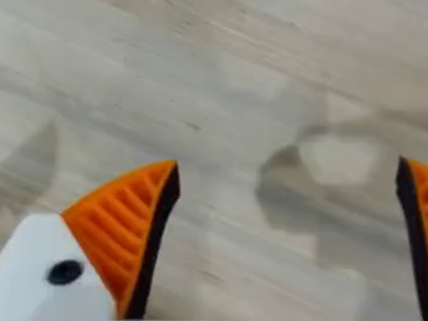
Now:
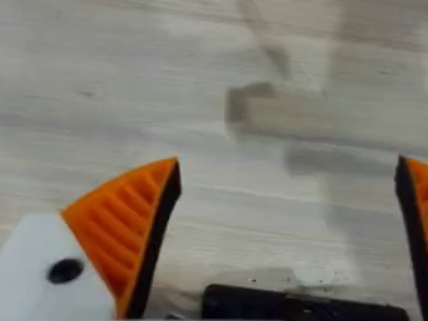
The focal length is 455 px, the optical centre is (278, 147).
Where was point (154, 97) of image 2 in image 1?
[252, 144]
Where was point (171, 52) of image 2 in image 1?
[279, 108]
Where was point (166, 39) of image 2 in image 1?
[278, 95]
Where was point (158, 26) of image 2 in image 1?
[275, 83]
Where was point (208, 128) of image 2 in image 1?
[292, 186]
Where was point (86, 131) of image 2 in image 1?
[180, 159]
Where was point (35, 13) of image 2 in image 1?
[173, 46]
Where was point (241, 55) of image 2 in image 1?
[343, 126]
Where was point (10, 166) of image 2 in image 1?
[100, 173]
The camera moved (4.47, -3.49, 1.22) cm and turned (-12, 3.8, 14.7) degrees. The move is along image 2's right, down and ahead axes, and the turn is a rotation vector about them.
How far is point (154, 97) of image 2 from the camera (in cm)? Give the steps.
Same point in image 1: (252, 144)
Lens distortion: small
Corrected for the turn = (252, 144) rotated by (12, -3.8, -14.7) degrees = (209, 59)
Shift in x = 209 − 154 = 55 px
Pixels from centre = 209 − 278 = -69 px
Depth = (focal length × move right − pixels from centre × move ahead) ÷ shift = (455 × 4.47 − (-69) × 1.22) ÷ 55 = (2033.85 − (-84.18)) ÷ 55 = 2118.03 ÷ 55 = 38.5 cm
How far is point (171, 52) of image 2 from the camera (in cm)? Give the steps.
Same point in image 1: (279, 108)
Lens distortion: small
Corrected for the turn = (279, 108) rotated by (12, -3.8, -14.7) degrees = (225, 15)
Shift in x = 225 − 171 = 54 px
Pixels from centre = 225 − 278 = -53 px
Depth = (focal length × move right − pixels from centre × move ahead) ÷ shift = (455 × 4.47 − (-53) × 1.22) ÷ 54 = (2033.85 − (-64.66)) ÷ 54 = 2098.51 ÷ 54 = 38.9 cm
